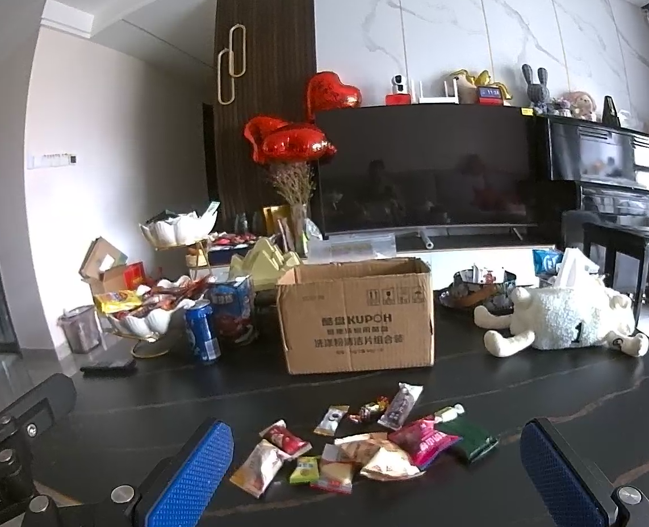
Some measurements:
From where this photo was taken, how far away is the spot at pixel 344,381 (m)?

Approx. 0.517 m

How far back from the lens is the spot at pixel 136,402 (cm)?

Approx. 50.8 cm

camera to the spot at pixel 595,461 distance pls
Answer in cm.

Approx. 24.6 cm

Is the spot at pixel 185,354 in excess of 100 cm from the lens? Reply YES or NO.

NO

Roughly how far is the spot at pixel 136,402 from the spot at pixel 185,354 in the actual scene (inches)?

Approx. 7.4 in

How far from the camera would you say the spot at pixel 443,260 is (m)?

Approx. 1.621 m

